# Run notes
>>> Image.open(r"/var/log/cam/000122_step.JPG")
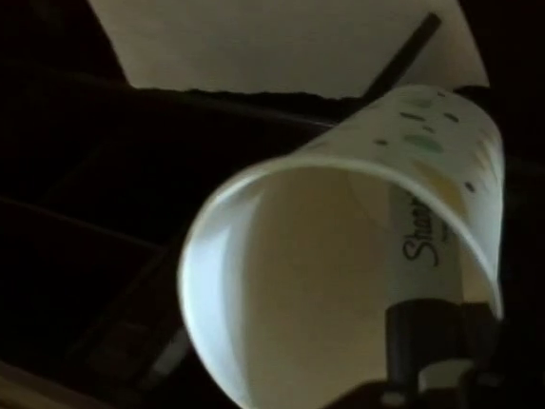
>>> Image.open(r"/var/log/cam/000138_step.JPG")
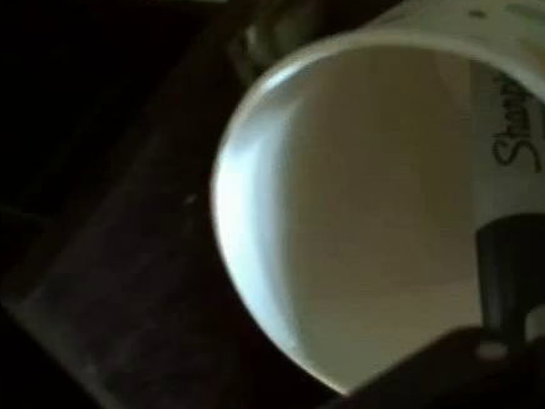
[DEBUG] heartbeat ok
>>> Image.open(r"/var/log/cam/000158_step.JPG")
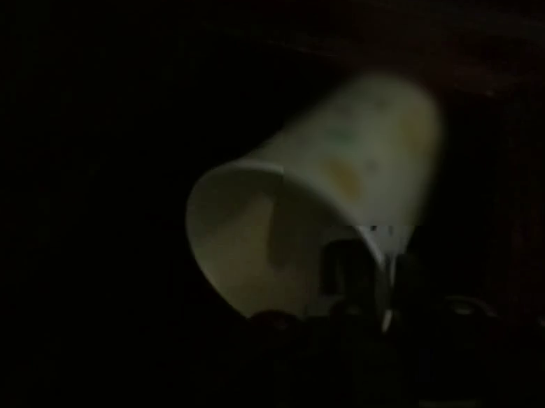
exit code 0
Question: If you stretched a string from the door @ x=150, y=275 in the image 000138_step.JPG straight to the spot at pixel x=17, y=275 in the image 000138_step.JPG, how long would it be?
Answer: Around 0.037 m, point to point.

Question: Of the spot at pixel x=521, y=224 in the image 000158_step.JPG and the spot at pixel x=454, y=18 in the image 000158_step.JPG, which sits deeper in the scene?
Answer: The spot at pixel x=454, y=18 in the image 000158_step.JPG.

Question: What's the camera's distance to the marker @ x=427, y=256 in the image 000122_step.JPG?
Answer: Approximately 0.170 m.

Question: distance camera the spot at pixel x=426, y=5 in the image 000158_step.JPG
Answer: Close to 0.226 m.

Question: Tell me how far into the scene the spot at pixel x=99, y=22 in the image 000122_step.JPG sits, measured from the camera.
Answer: Estimated at 0.569 m.

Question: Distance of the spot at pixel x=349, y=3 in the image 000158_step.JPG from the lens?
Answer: Its depth is about 0.234 m.

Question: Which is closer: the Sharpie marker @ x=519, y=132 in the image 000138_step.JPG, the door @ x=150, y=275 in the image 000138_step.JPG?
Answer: The Sharpie marker is nearer the lens.

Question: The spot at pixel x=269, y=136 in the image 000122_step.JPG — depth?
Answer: About 0.526 m.

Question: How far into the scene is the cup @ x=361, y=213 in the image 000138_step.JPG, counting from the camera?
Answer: I'd say 0.209 m.

